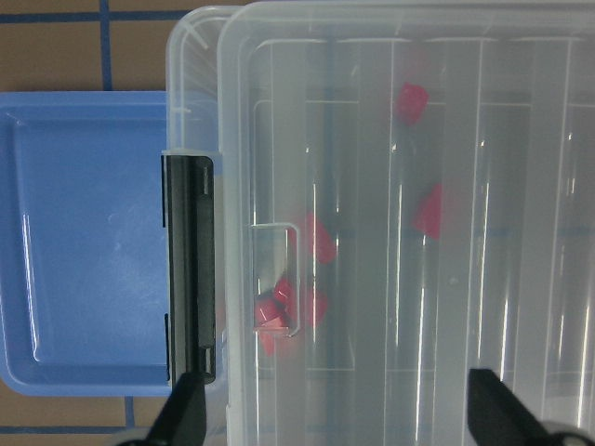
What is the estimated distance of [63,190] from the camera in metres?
0.473

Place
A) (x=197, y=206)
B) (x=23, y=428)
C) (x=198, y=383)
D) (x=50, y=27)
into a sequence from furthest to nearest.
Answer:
(x=23, y=428), (x=50, y=27), (x=197, y=206), (x=198, y=383)

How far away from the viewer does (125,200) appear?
474 mm

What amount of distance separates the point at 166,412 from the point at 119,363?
43.3 cm

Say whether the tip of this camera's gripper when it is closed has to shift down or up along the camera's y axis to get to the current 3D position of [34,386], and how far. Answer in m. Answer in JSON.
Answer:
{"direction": "down", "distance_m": 0.126}

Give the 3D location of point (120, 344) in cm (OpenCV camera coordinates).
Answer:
(-20.9, 14.1, 49.5)

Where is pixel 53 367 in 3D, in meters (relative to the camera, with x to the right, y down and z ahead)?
(-0.287, 0.168, 0.496)

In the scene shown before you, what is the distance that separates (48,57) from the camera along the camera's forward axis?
0.456 metres

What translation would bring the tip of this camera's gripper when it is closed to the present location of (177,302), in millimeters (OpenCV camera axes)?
(-98, -3, 138)

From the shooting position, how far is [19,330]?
0.484 m

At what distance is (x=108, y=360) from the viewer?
1.634ft

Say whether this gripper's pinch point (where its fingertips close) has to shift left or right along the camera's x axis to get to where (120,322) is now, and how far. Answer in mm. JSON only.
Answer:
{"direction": "left", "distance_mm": 219}

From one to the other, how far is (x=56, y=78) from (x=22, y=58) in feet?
0.134

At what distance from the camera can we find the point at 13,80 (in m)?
0.458

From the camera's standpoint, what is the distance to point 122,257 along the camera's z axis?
482 mm

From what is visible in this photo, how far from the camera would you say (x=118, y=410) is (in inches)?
19.90

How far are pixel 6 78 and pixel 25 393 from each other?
0.348 m

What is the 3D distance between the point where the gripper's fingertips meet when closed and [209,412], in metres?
0.186

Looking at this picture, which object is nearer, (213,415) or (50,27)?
(213,415)

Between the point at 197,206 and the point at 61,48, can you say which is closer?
the point at 197,206

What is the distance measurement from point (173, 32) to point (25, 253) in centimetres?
34.2

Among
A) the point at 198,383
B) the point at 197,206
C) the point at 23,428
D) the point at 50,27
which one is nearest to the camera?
the point at 198,383

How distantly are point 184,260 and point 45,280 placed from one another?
0.285m

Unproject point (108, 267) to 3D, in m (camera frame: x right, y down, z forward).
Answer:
(-0.217, 0.051, 0.483)

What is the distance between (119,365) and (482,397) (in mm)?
466

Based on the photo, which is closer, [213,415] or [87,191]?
[213,415]

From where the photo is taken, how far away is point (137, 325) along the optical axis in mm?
492
